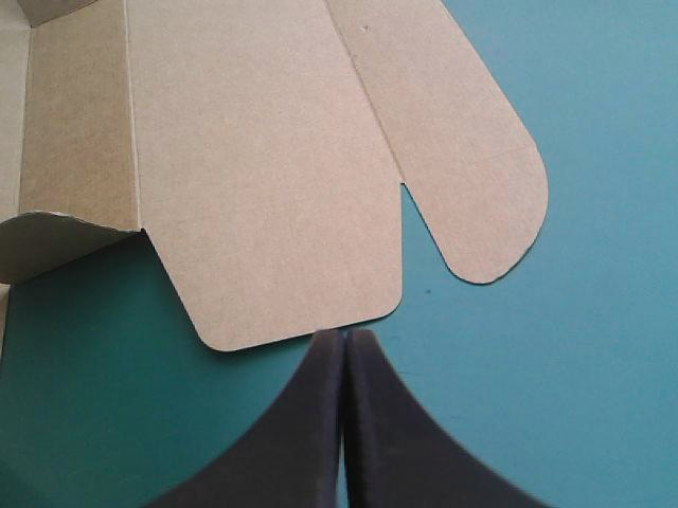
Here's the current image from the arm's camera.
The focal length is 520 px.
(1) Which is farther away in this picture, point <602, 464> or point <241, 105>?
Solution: It would be point <241, 105>.
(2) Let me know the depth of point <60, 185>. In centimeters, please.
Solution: Around 39.1 cm.
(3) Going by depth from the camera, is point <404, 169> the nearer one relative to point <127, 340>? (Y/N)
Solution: N.
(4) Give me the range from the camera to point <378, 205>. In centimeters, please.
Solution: 36.3 cm or so.
